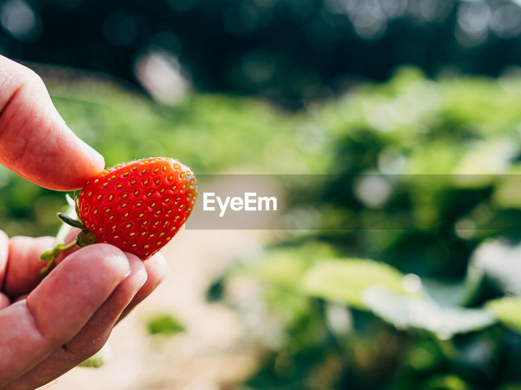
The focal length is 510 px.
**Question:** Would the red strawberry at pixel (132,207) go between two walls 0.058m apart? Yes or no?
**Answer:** Yes

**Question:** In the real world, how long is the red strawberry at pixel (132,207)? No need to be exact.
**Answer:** About 0.05m

